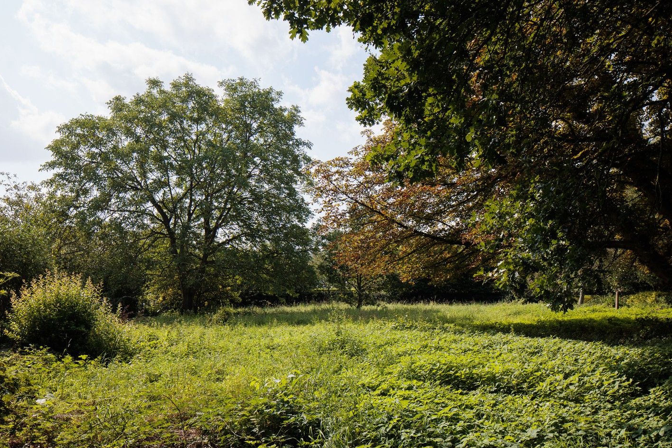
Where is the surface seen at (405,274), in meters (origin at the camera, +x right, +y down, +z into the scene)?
(2.59, 1.87, 13.17)

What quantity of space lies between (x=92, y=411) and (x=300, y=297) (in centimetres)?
2708

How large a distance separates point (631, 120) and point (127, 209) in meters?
20.0

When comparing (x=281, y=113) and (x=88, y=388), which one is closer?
(x=88, y=388)

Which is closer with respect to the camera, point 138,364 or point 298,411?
point 298,411

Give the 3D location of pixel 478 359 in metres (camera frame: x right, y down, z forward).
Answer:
(2.47, 2.36, 6.14)

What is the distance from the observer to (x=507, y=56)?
16.5 feet

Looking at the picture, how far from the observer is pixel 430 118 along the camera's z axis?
436cm

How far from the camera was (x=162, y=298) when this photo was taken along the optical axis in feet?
75.1

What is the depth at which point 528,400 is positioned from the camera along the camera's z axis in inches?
170

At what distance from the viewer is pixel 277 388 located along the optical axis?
4.52 m

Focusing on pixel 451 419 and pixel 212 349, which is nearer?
pixel 451 419

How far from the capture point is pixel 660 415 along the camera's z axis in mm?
3913

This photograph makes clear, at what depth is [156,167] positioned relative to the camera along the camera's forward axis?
62.6 feet

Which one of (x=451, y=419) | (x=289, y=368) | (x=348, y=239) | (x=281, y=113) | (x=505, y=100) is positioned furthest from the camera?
(x=281, y=113)

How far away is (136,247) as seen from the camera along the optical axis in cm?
1877

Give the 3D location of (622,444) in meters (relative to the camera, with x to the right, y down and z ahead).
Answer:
(2.59, 2.00, 3.18)

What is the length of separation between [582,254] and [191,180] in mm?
17398

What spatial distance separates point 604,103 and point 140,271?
19344mm

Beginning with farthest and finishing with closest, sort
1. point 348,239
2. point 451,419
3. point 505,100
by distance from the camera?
point 348,239 → point 505,100 → point 451,419

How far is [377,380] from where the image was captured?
5.08 m

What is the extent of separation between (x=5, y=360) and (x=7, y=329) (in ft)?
19.1

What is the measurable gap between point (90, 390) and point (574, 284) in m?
8.29
